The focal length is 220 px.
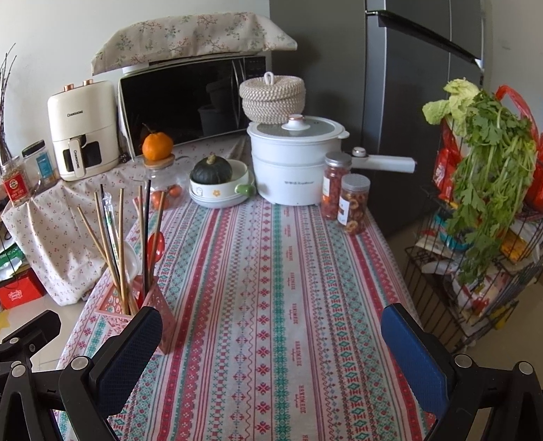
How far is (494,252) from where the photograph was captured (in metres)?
0.292

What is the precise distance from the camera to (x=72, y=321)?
68.0 centimetres

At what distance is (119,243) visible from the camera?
28.7 cm

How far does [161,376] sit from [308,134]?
560 millimetres

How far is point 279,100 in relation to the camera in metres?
0.577

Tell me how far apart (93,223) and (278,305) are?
27.98 inches

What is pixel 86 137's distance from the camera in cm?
61.0

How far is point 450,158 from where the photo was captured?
43.8 centimetres

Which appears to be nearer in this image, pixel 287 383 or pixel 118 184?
pixel 287 383

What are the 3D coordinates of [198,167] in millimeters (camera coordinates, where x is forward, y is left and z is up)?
(632, 187, 135)

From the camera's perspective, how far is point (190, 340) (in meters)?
0.352

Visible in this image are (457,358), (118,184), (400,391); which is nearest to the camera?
(457,358)

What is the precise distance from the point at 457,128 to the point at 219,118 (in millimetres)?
676

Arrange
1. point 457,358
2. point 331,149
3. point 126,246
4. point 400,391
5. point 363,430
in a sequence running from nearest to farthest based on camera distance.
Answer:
point 457,358
point 363,430
point 400,391
point 126,246
point 331,149

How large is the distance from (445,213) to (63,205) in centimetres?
107.3

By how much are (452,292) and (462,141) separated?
0.338 metres

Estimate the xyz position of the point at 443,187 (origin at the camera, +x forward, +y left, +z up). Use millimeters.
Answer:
(467, -370, 73)

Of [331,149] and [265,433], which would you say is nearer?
[265,433]

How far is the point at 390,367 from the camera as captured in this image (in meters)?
0.289

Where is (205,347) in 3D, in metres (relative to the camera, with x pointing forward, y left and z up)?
(0.342, 0.099, -0.188)

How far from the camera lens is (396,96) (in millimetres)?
638

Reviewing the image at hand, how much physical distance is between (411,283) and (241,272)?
1.551 feet

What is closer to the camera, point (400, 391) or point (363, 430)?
point (363, 430)
